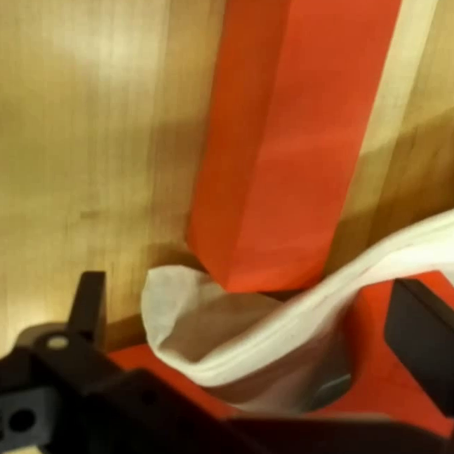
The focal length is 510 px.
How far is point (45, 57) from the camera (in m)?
0.16
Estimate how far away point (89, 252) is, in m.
0.19
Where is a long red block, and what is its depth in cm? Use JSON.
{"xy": [308, 28], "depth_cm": 14.0}
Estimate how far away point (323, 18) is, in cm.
14.0
